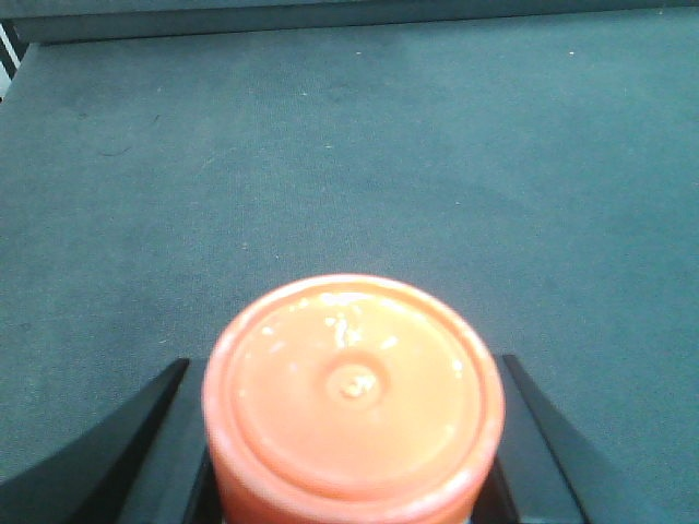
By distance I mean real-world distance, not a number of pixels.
### Now find how far the spot at pixel 267,452 is from the spot at pixel 282,36.
33in.

### How far does the round orange cylinder at pixel 352,409 lie from the point of view of this shot?
3in.

### Looking at this photo, what's the depth of the spot at pixel 433,486?
3in.

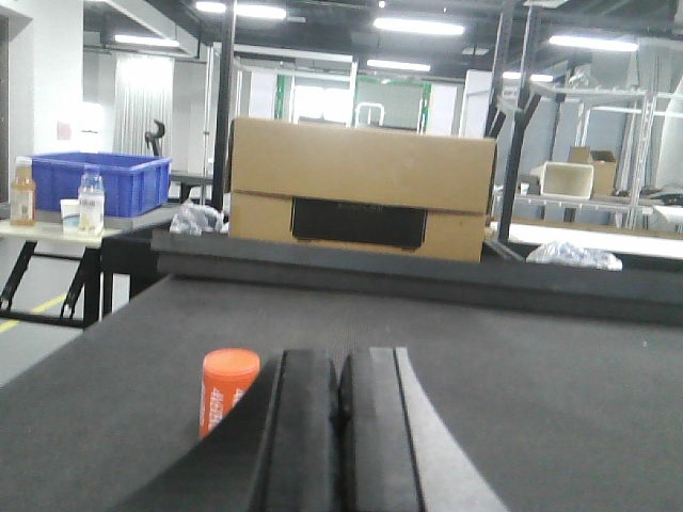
### Now find how far the spot at pixel 81,453 is from the orange container at pixel 226,387.
5in.

### How far does the orange container at pixel 226,387 lie from the point of view of this shot?
16in.

### Looking at this photo, what's the depth of the spot at pixel 60,188?
64in.

